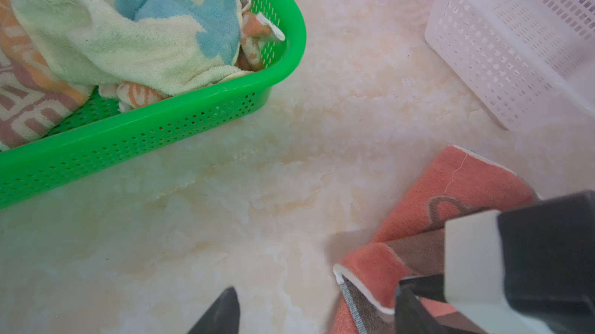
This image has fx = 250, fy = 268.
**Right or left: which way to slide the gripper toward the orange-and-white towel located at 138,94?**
Left

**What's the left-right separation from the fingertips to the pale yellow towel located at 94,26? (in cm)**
15.5 centimetres to the left

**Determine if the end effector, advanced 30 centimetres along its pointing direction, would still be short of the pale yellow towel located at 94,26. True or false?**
False

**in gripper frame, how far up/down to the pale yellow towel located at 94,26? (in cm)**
8.8 centimetres up

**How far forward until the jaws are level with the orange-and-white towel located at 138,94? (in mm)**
159 millimetres

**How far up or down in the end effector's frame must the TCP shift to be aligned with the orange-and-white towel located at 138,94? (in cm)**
3.8 centimetres up

